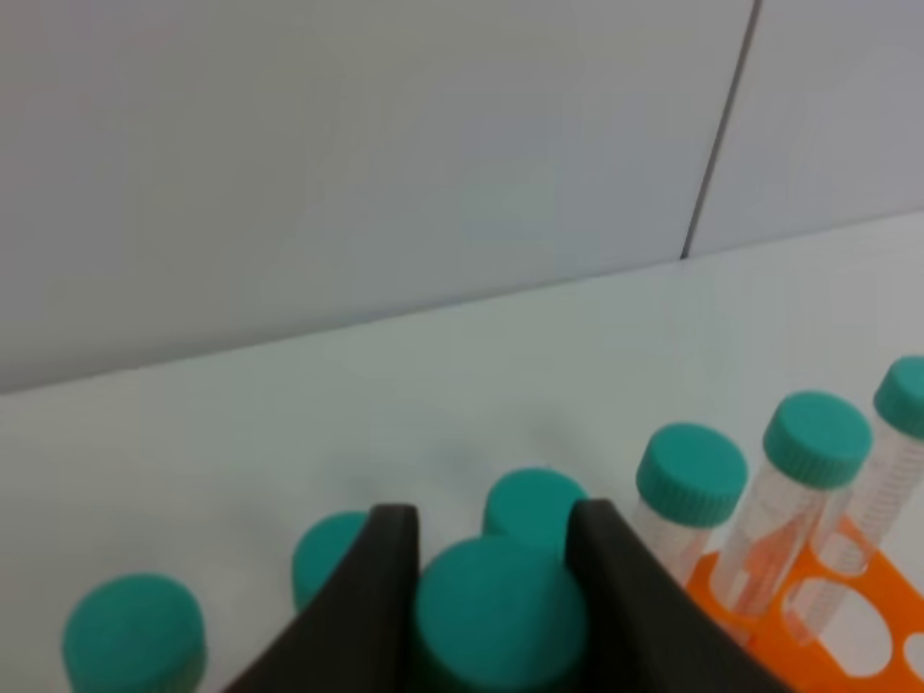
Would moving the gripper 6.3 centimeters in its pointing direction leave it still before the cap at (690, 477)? Nope.
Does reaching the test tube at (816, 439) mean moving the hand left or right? Right.
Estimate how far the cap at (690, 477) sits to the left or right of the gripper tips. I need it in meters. 0.035 meters right.
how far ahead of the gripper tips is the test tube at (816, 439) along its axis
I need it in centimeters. Approx. 4.7 centimeters.
